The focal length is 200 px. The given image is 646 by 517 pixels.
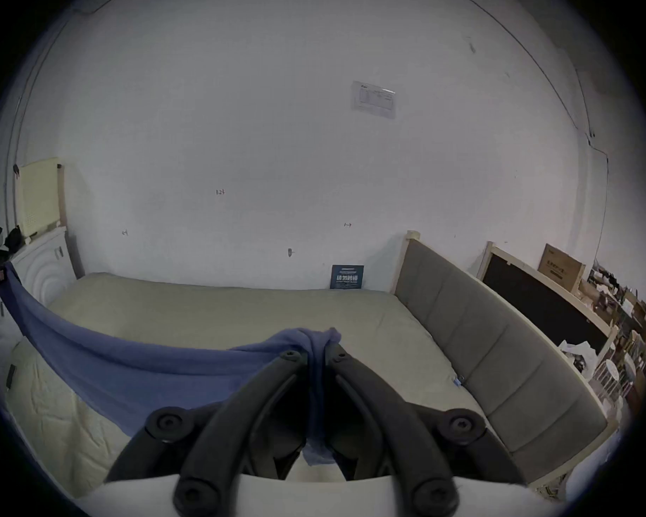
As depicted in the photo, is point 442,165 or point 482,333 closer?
point 482,333

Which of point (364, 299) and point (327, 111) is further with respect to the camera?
point (364, 299)

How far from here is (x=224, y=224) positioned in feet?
2.822

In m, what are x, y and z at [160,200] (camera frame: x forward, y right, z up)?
(0.744, -0.801, 0.287)

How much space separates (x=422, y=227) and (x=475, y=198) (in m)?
0.485

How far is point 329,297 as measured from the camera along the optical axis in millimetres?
964

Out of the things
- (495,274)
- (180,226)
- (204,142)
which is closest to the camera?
(204,142)

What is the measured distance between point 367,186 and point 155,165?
105.4 centimetres

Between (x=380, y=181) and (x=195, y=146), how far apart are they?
2.918ft

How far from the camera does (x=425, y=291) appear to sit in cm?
79.5

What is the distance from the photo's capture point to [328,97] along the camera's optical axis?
2.302 ft

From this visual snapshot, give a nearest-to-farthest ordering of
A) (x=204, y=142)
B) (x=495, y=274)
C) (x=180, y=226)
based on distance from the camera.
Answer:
(x=204, y=142) → (x=180, y=226) → (x=495, y=274)

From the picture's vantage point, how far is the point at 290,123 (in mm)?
731

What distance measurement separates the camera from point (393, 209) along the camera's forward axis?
3.170ft

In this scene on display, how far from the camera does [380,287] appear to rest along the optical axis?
3.737 feet

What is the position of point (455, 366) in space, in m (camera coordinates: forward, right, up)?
(0.527, 0.460, -0.372)

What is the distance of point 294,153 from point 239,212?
1.195 ft

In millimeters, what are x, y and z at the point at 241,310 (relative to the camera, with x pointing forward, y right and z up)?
(793, -347, -221)

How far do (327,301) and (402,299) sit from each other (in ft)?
1.258

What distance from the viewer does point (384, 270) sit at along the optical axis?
109.9cm

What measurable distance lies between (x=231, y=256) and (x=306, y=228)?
1.319ft

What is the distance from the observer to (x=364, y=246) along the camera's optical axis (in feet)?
3.360

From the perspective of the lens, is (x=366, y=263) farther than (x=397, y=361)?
Yes
